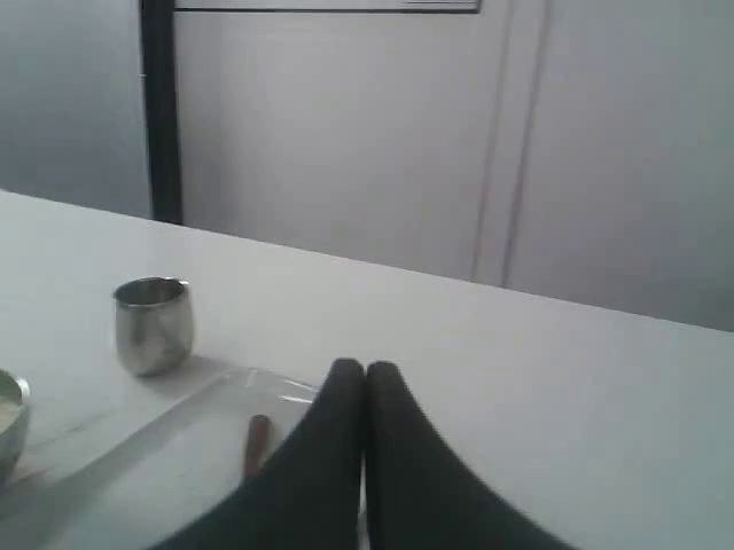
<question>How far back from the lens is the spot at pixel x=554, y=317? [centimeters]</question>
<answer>It's roughly 65.2 centimeters from the lens.</answer>
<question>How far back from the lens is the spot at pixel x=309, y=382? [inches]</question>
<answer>That's 21.1 inches.</answer>
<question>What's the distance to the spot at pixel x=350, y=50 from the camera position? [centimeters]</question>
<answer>Maybe 113.9 centimeters.</answer>
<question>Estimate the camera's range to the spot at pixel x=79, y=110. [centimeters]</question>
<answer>138.8 centimeters.</answer>
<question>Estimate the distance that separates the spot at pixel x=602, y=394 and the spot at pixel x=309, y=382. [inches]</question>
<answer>Close to 10.4 inches.</answer>
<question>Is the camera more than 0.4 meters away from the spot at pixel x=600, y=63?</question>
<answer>yes</answer>
